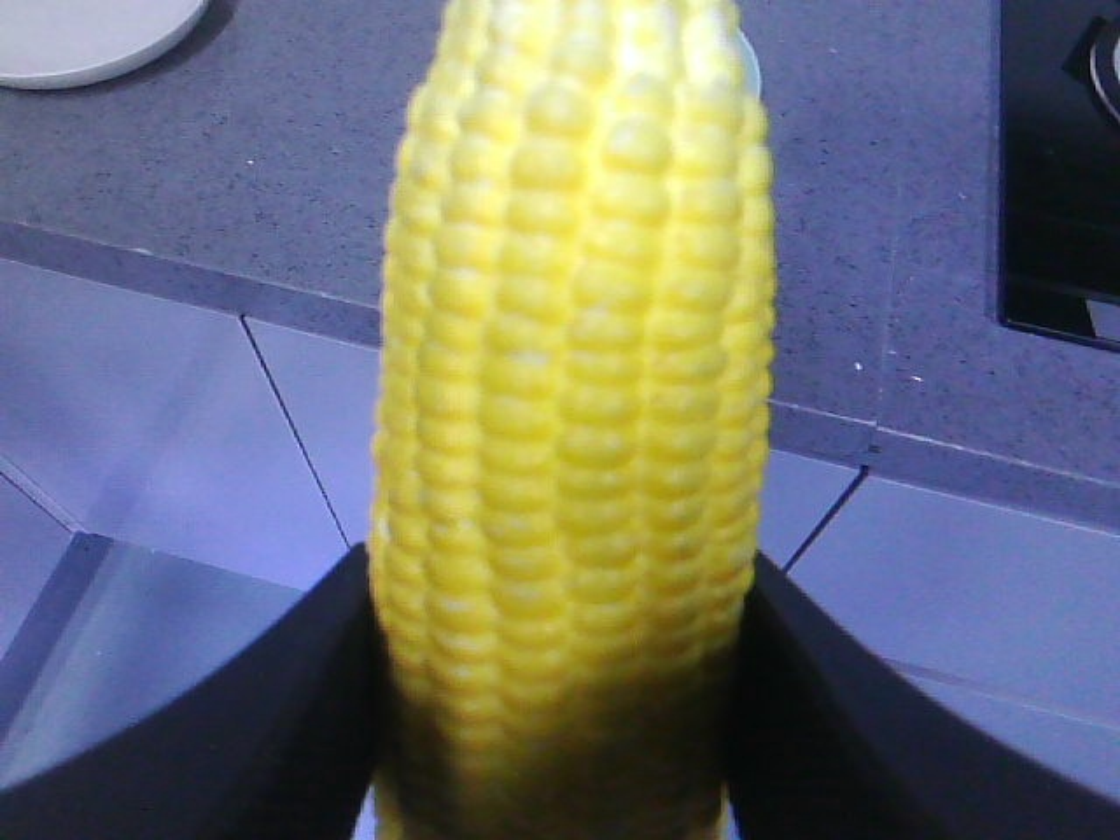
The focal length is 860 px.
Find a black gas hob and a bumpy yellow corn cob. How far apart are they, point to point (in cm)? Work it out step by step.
Black gas hob: pixel (1059, 69), depth: about 59.7 cm
Bumpy yellow corn cob: pixel (569, 447), depth: about 8.7 cm
Gap in the image plane: about 41.1 cm
Depth gap = 59.7 - 8.7 = 51.0 cm
Total distance = sqrt(gap in the image plane^2 + depth gap^2) = sqrt(41.1^2 + 51.0^2) = 65.5 cm
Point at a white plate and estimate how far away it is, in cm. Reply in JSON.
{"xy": [56, 42], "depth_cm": 59.4}
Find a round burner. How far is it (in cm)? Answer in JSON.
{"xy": [1106, 48], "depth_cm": 59.9}
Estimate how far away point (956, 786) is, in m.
0.066
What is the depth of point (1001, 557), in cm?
53.1
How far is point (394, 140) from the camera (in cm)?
55.7
